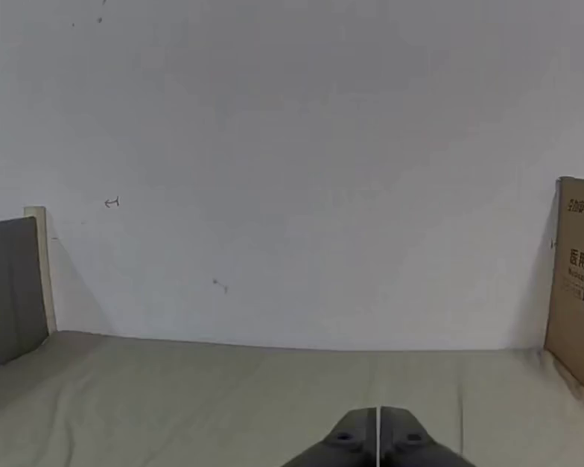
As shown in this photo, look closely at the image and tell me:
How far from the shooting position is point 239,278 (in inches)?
45.04

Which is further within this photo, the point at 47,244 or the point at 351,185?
the point at 47,244

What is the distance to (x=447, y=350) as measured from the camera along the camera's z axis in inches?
42.26

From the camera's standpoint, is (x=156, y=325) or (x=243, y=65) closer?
(x=243, y=65)

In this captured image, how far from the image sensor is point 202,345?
114.9cm

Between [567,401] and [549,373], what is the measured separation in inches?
6.00

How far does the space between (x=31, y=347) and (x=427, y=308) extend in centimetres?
114.5

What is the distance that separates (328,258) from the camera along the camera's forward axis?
1104 mm

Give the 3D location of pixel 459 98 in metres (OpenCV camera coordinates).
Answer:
(0.426, -0.356, 1.003)

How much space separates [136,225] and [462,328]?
956 millimetres

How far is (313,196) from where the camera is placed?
1.09 meters

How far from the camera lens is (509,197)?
1.02 meters

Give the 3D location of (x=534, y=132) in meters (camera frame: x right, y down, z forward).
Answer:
(0.639, -0.277, 0.983)

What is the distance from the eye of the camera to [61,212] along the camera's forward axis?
1196mm

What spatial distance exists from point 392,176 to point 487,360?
550mm

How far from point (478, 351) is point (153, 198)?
994 millimetres

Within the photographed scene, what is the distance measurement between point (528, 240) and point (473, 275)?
0.18m

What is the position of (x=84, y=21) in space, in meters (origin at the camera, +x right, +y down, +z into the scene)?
(-0.664, -0.634, 1.119)

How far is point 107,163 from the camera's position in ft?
3.80

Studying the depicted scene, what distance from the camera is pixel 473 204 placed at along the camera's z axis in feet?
3.40
